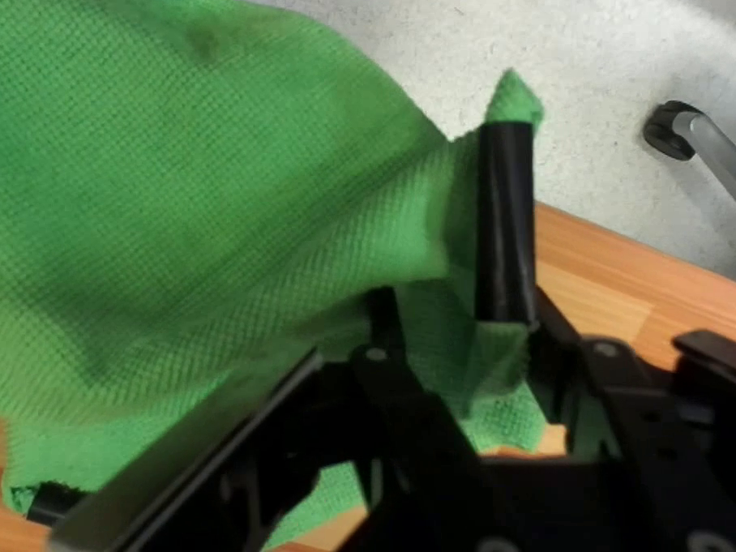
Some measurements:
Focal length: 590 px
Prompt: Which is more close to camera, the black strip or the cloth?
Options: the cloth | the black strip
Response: the black strip

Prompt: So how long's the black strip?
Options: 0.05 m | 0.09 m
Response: 0.05 m

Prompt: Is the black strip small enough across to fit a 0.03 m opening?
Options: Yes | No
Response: Yes

